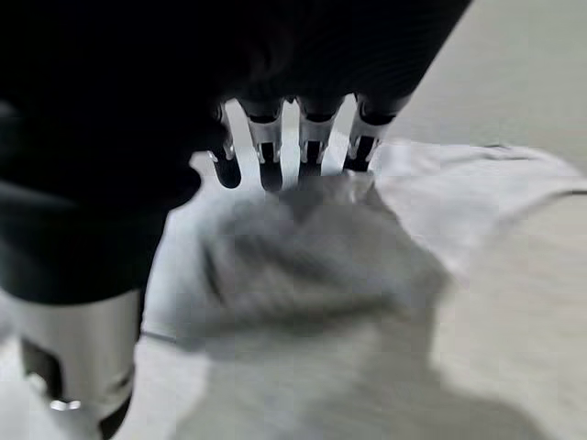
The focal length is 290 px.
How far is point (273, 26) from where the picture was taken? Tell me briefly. 5.4 cm from the camera.
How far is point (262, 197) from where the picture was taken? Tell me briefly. 20.6 cm from the camera.
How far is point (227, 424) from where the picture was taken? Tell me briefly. 13.9 cm from the camera.
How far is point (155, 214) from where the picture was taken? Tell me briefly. 6.1 cm from the camera.
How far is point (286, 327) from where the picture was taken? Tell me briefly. 16.0 cm from the camera.
